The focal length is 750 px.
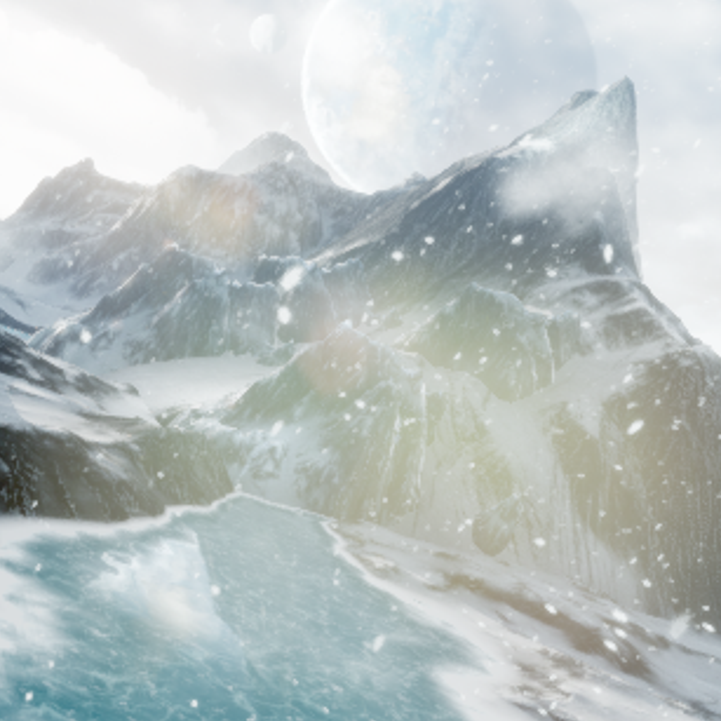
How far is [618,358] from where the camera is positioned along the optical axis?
36752mm

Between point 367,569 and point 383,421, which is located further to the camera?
point 383,421

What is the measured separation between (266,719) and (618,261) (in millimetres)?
42107

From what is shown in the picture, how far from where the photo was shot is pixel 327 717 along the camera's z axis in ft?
32.9

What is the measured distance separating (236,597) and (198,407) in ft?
49.1

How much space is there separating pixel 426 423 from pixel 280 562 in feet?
39.2

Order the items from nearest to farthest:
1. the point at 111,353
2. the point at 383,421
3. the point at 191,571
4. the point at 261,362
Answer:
the point at 191,571, the point at 383,421, the point at 111,353, the point at 261,362

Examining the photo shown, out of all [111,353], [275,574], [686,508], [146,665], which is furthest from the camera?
[111,353]

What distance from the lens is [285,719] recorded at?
9.51 meters

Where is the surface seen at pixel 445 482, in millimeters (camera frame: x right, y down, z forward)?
(2817, 4099, 27428)

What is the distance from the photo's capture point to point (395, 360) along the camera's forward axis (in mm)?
29215

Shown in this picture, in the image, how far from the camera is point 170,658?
31.9ft

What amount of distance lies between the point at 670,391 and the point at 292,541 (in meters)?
19.9

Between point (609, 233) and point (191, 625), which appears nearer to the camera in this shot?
point (191, 625)

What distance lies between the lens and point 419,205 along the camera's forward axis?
2067 inches

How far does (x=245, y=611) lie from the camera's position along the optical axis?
42.0ft

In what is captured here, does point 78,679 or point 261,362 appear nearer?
point 78,679

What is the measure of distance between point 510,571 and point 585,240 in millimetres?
28222

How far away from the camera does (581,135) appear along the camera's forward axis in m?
57.9

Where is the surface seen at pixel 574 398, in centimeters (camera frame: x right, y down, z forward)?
(866, 135, 3264)

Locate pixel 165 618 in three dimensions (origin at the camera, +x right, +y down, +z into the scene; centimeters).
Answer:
(-281, 362, 1098)

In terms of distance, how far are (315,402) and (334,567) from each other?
31.0 feet

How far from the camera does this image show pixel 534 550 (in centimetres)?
2587
